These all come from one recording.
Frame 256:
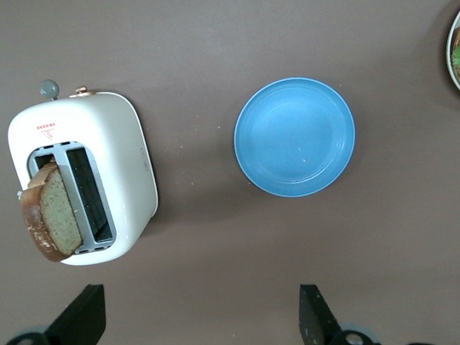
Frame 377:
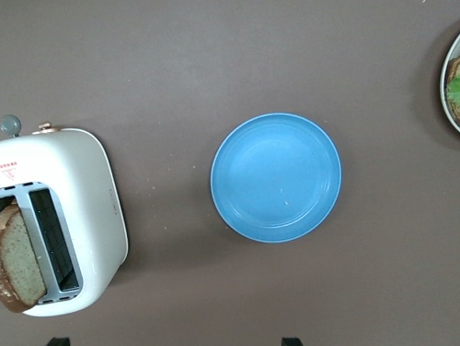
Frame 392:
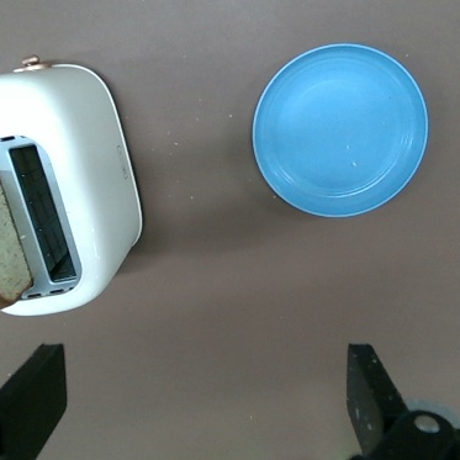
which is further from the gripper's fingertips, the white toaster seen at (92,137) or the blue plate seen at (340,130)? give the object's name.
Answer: the blue plate
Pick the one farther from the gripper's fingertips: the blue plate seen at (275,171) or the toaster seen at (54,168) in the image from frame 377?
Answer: the blue plate
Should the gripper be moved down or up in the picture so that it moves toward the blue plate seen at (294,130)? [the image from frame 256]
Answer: up
